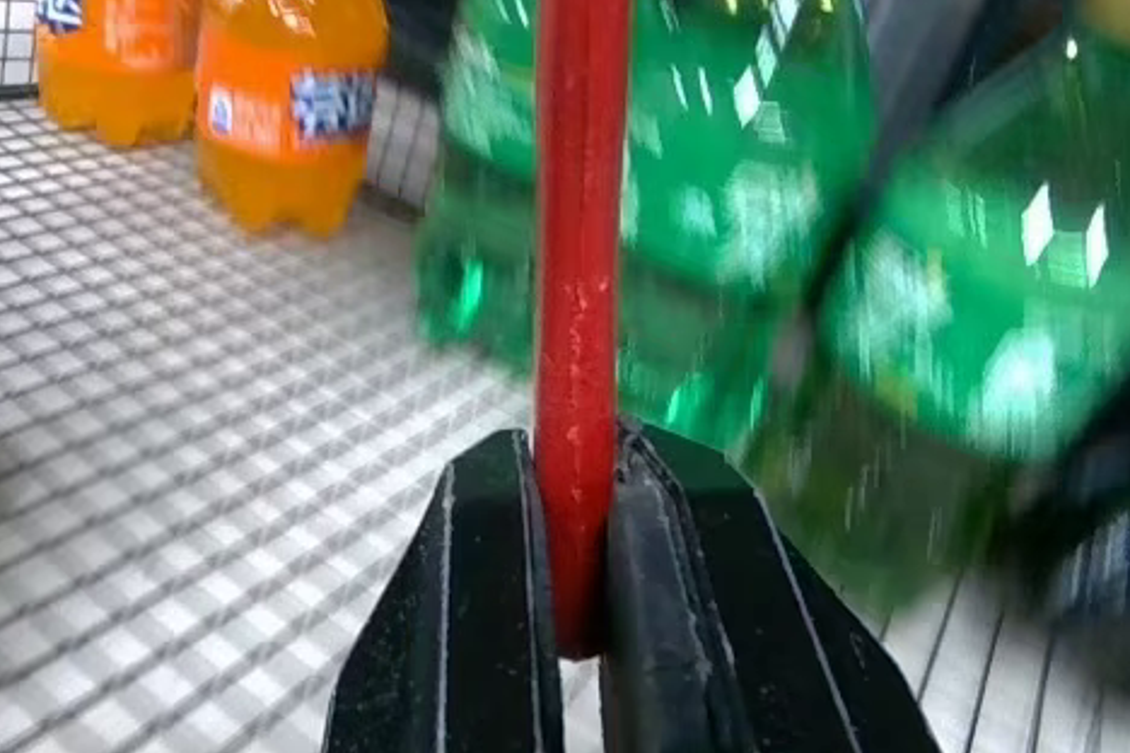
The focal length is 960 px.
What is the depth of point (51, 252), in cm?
29.1
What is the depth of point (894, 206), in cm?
21.0
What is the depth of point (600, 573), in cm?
8.2
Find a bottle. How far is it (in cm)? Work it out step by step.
Position in the image: (293, 51)
Edges: (207, 4), (385, 20)
Apparent span = sqrt((385 - 207)**2 + (20 - 4)**2) = 179 px
Real span ~ 5.6 cm
Distance from the camera = focal length * real span / apparent span = 960 * 5.6 / 179 = 30.0 cm
